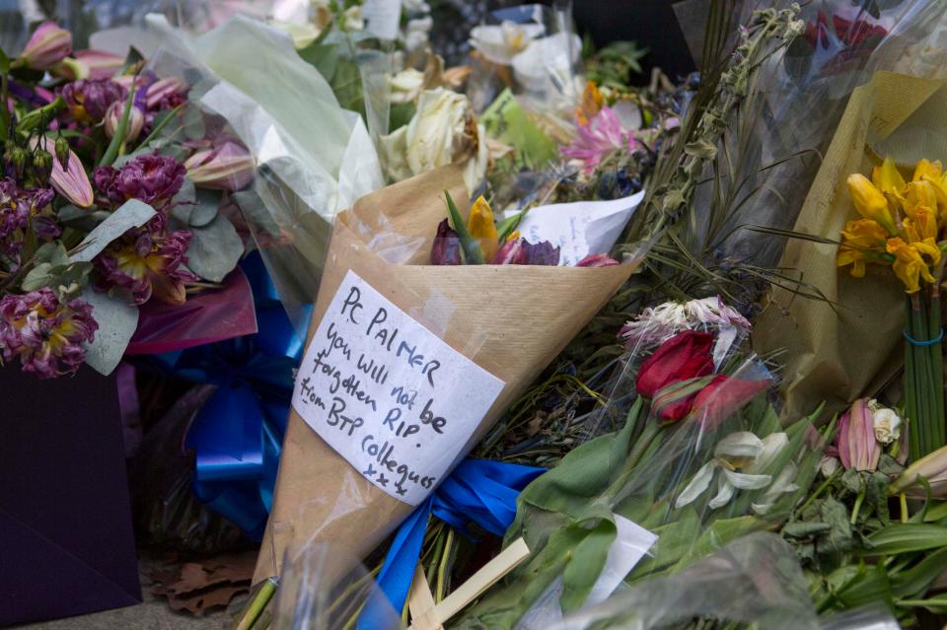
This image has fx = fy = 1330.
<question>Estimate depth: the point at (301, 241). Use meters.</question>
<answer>1.40 m.</answer>
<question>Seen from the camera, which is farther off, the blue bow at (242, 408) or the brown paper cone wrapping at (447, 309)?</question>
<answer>The blue bow.</answer>
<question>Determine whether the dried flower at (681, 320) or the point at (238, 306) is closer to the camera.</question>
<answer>The dried flower at (681, 320).</answer>
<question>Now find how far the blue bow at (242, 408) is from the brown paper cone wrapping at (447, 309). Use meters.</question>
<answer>0.37 m.</answer>
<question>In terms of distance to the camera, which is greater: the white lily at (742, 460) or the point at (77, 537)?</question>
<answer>The point at (77, 537).</answer>
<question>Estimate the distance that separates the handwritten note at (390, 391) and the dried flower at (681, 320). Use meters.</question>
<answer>0.26 m.</answer>
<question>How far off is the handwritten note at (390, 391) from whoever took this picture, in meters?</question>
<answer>1.18 m.</answer>
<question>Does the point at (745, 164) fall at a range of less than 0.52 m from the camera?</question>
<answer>No.</answer>
